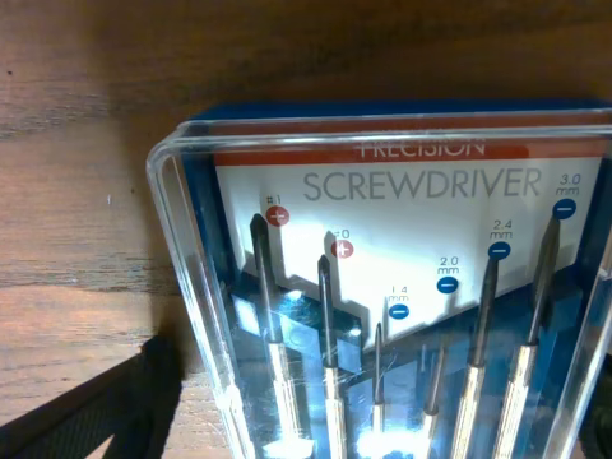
The screwdriver seen at column 548, row 247: nearer than 4 inches to the end effector's fingertips?
(1) Yes
(2) No
-> 1
